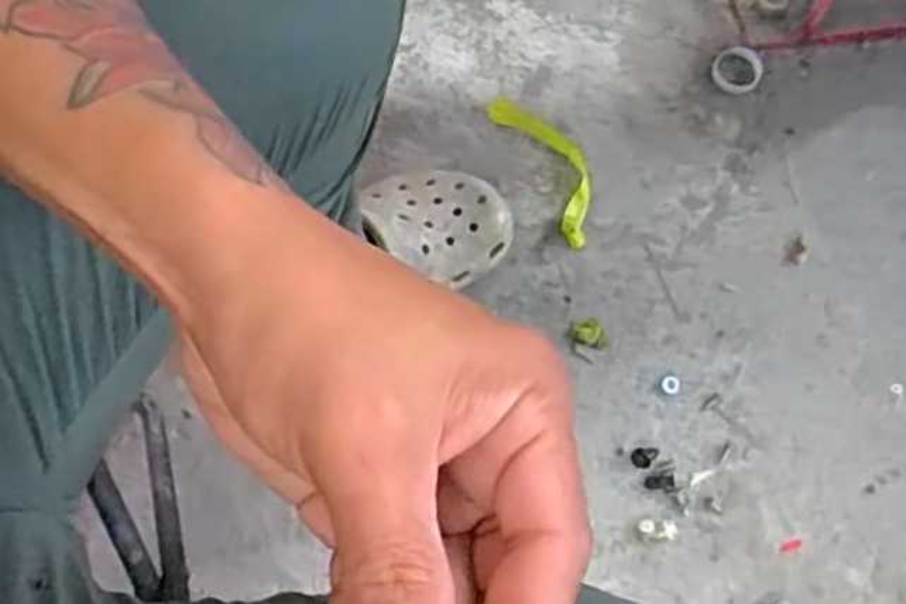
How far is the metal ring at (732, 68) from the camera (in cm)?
81.9
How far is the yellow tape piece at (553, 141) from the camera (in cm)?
78.9
